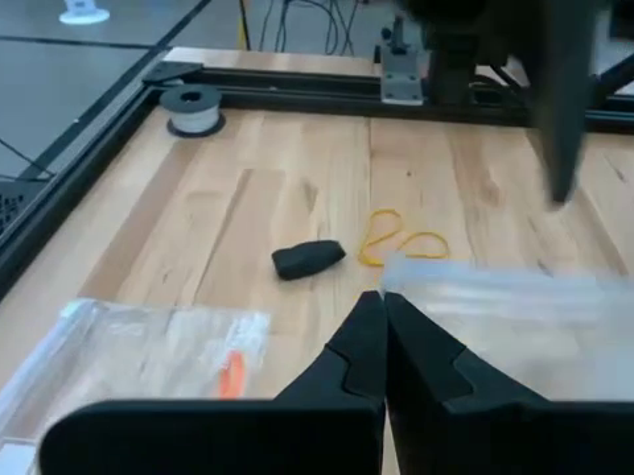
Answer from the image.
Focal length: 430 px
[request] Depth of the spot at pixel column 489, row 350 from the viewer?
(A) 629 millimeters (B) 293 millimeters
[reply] (B) 293 millimeters
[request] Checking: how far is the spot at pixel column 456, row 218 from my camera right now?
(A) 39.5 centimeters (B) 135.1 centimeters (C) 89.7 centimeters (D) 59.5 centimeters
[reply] (A) 39.5 centimeters
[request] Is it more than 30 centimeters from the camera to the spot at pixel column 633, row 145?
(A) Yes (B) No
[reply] (A) Yes
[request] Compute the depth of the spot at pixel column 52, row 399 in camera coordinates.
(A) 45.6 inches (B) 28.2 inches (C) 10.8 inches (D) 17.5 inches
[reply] (C) 10.8 inches
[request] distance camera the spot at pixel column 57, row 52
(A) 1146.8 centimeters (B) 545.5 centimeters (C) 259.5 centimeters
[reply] (C) 259.5 centimeters
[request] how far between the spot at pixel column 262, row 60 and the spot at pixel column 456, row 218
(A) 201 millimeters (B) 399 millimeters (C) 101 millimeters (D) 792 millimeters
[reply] (B) 399 millimeters
